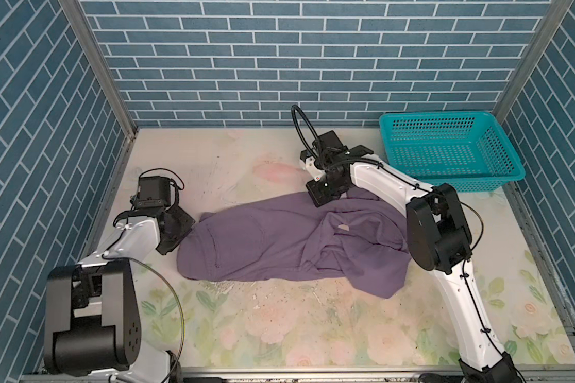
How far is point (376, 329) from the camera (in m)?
0.84
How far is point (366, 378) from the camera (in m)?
0.79
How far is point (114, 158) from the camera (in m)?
1.19
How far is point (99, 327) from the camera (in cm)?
45.5
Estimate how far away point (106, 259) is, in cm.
49.8
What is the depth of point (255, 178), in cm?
111.2
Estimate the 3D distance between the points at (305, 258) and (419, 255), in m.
0.33
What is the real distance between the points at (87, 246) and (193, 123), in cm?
48.4
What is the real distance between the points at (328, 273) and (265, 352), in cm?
22.5
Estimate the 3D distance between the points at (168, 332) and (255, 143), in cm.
58.7
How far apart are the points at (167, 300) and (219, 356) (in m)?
0.18
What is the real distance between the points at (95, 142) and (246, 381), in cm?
74.9
